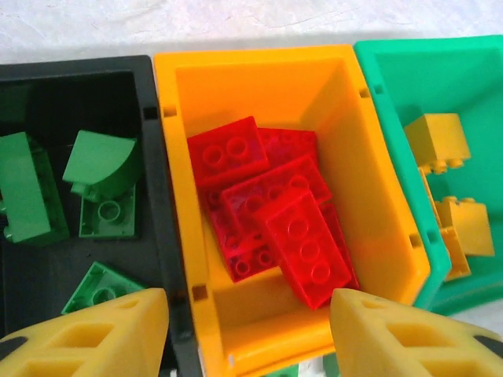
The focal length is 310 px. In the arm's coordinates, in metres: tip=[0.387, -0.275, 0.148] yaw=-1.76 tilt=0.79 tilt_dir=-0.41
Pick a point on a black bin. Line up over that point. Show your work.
Black bin: at (152, 197)
Going straight down, the gripper lands at: (210, 296)
Error right in the image ≈ -0.035 m
Error up in the image ≈ 0.046 m
Image right, in the arm's axes = (cos(yaw), sin(yaw)) = (cos(-1.76), sin(-1.76)) = (-0.188, -0.982)
Image up, in the arm's axes = (-sin(yaw), cos(yaw)) = (0.982, -0.188)
Move = error right × image right + error up × image up = -0.035 × (-0.188, -0.982) + 0.046 × (0.982, -0.188) = (0.052, 0.026) m
New position = tip + move = (0.387, -0.275) + (0.052, 0.026) = (0.439, -0.249) m
Length of the move = √(0.052² + 0.026²) = 0.058 m
Already lined up (within 0.02 m)? 0.058 ≥ 0.02, so no
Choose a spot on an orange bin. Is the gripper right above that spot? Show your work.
Orange bin: at (260, 58)
Going straight down, the gripper lands at: (210, 296)
Error right in the image ≈ 0.016 m
Error up in the image ≈ 0.128 m
Image right, in the arm's axes = (cos(yaw), sin(yaw)) = (cos(-1.76), sin(-1.76)) = (-0.188, -0.982)
Image up, in the arm's axes = (-sin(yaw), cos(yaw)) = (0.982, -0.188)
Move = error right × image right + error up × image up = 0.016 × (-0.188, -0.982) + 0.128 × (0.982, -0.188) = (0.123, -0.040) m
New position = tip + move = (0.387, -0.275) + (0.123, -0.040) = (0.510, -0.315) m
Length of the move = √(0.123² + (-0.040)²) = 0.129 m
Lined up (within 0.02 m)? 0.129 ≥ 0.02, so no
